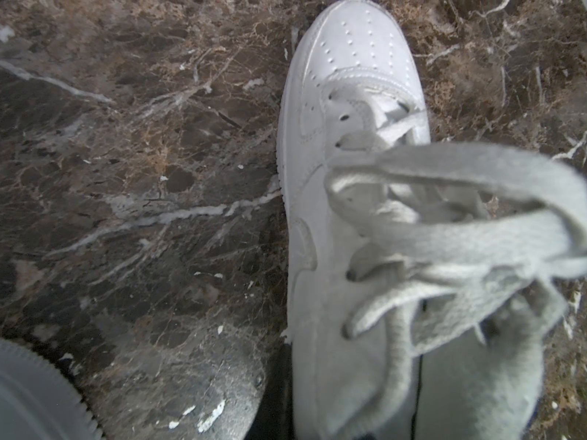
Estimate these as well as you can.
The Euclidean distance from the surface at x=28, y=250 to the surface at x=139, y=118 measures 8.8cm.
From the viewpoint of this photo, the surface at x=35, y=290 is 13.3cm away.
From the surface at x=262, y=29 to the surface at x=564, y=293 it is 34.1cm.
